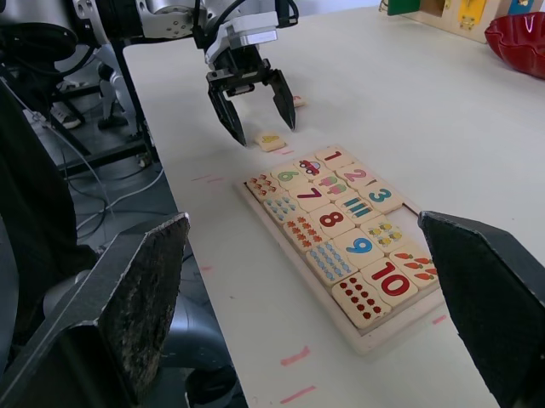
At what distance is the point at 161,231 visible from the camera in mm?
82

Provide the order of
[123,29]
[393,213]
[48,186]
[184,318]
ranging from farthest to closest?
[48,186], [184,318], [123,29], [393,213]

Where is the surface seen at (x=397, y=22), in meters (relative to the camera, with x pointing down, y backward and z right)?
(-0.390, -0.704, 0.268)

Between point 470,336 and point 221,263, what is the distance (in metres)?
0.212

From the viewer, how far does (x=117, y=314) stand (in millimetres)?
60

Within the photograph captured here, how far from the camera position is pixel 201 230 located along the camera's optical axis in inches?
11.74

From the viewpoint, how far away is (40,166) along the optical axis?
0.825 metres

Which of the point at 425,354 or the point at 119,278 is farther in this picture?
the point at 425,354

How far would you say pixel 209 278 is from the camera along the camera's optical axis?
26.0cm

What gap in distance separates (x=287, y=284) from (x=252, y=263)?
3.4cm

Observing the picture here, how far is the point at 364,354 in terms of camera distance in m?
0.208

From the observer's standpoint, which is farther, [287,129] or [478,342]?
[287,129]

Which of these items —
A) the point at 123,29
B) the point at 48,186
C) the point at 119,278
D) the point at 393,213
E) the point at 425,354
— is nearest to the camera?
the point at 119,278

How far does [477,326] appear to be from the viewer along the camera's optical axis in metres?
0.075

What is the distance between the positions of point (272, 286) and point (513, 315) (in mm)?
198

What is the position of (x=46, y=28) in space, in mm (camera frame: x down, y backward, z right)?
(-178, -330, -230)

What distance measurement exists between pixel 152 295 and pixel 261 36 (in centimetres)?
32.0

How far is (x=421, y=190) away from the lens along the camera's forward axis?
31.6 centimetres

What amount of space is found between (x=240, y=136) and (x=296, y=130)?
73mm

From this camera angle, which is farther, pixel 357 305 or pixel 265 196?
pixel 265 196

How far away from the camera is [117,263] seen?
6.5 centimetres

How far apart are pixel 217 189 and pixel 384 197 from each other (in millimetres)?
163

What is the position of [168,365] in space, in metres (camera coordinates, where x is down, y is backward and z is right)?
(0.237, -0.477, -0.152)
